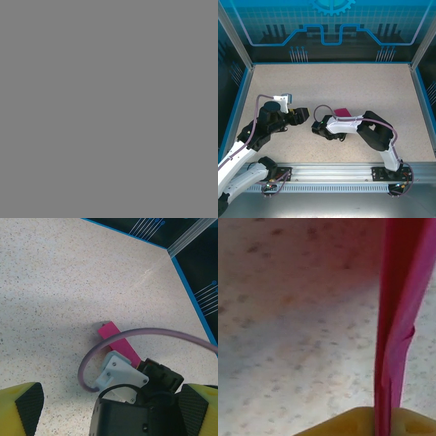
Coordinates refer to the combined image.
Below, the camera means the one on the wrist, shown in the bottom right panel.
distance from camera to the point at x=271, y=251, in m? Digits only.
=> 0.099
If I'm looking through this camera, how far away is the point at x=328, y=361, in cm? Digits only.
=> 14.4
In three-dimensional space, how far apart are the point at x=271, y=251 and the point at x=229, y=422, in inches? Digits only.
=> 2.1
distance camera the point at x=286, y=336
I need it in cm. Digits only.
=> 12.1
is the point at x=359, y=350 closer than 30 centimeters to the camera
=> Yes.
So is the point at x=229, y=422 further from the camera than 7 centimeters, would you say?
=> Yes.
